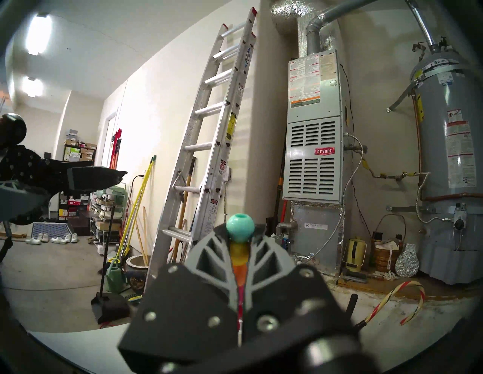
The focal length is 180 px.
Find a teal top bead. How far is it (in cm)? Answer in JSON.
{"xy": [240, 226], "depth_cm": 9.7}
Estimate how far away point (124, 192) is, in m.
2.405
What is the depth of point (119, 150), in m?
2.866
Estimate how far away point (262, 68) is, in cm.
148.3
